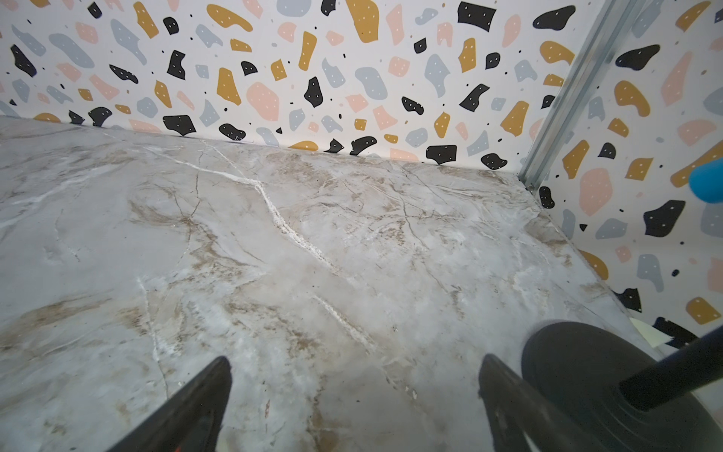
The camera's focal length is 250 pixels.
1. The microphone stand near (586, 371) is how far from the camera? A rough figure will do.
Somewhere near 0.18 m.
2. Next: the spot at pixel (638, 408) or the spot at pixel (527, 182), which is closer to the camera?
It's the spot at pixel (638, 408).
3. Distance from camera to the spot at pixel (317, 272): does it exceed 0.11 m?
Yes
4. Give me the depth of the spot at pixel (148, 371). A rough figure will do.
That's 0.17 m.
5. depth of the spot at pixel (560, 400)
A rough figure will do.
Depth: 0.17 m.
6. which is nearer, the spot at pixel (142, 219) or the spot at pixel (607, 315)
The spot at pixel (607, 315) is nearer.
